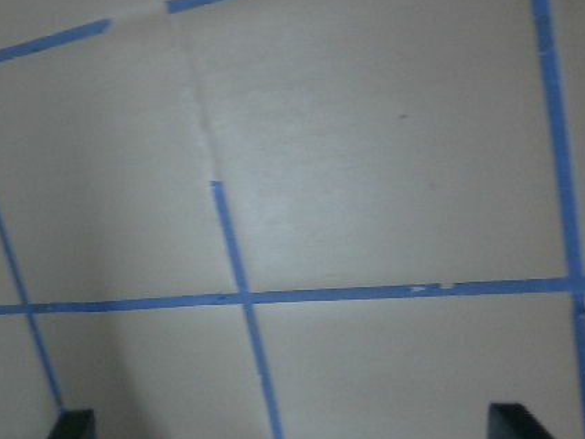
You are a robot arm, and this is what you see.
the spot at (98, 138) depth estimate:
53 centimeters.
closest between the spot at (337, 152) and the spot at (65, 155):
The spot at (337, 152).
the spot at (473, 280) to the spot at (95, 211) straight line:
32 centimeters.
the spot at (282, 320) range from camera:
54 centimeters.
